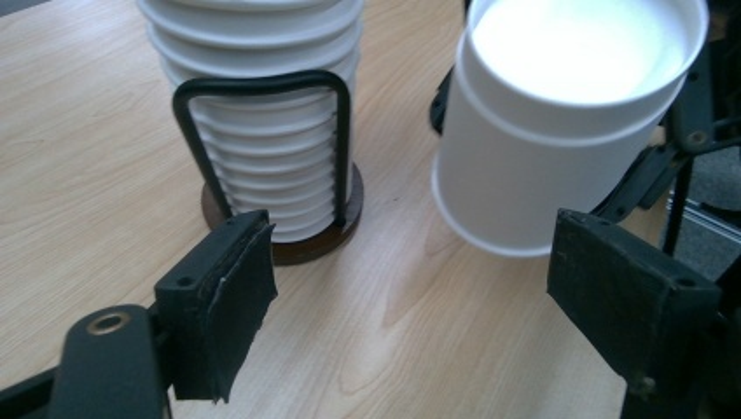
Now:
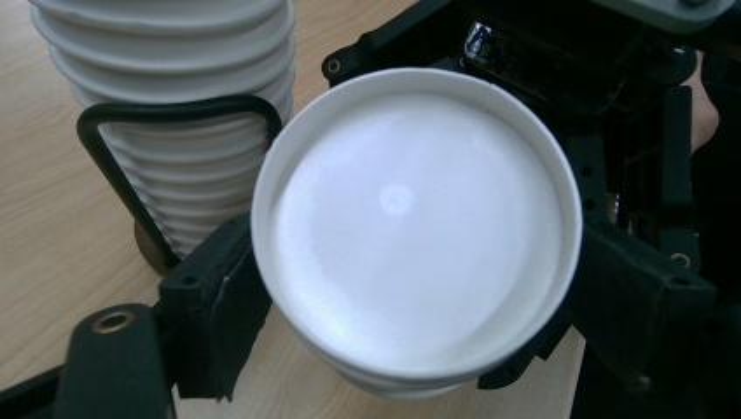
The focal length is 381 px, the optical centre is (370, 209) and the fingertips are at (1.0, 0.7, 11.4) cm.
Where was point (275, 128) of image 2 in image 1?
[344, 103]
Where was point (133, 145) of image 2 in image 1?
[216, 119]
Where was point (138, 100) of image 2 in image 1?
[228, 74]
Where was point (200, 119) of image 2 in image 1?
[279, 93]
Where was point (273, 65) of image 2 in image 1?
[344, 43]
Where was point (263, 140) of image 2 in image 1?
[330, 116]
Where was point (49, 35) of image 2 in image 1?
[152, 16]
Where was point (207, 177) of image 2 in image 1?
[277, 150]
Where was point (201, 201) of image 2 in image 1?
[270, 174]
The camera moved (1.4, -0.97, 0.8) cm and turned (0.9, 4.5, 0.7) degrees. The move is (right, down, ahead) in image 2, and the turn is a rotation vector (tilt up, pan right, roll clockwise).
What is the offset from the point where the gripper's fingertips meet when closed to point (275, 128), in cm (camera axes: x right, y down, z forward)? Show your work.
In image 1: (344, 103)
Lens distortion: small
Corrected for the turn = (344, 103) rotated by (-0.9, -4.5, -0.7) degrees = (313, 109)
Shift in x = 313 - 275 = 38 px
Pixels from centre = 313 - 370 = -57 px
Depth = (focal length × move right - pixels from centre × move ahead) / shift = (381 × 1.4 - (-57) × 0.8) / 38 = (533.4 - (-45.6)) / 38 = 579 / 38 = 15.2 cm
Right of the camera = (x - centre x) × depth / focal length = (275 - 370) × 15.2 / 381 = -3.8 cm
Down from the camera = (y - centre y) × depth / focal length = (128 - 209) × 15.2 / 381 = -3.2 cm
Offset = (right, down, depth) - fingertips = (-3.8, -3.2, 15.2) - (1.0, 0.7, 11.4) = (-4.8, -3.9, 3.8) cm
Would closing now pinch that exact spot? no
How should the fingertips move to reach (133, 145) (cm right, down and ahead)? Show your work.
In image 1: (216, 119)
Lens distortion: small
Corrected for the turn = (216, 119) rotated by (-0.9, -4.5, -0.7) degrees = (180, 124)
Shift in x = 180 - 133 = 47 px
Pixels from centre = 180 - 370 = -190 px
Depth = (focal length × move right - pixels from centre × move ahead) / shift = (381 × 1.4 - (-190) × 0.8) / 47 = (533.4 - (-152)) / 47 = 685.4 / 47 = 14.6 cm
Right of the camera = (x - centre x) × depth / focal length = (133 - 370) × 14.6 / 381 = -9.1 cm
Down from the camera = (y - centre y) × depth / focal length = (145 - 209) × 14.6 / 381 = -2.5 cm
Offset = (right, down, depth) - fingertips = (-9.1, -2.5, 14.6) - (1.0, 0.7, 11.4) = (-10.1, -3.2, 3.2) cm
Would closing now pinch that exact spot? no
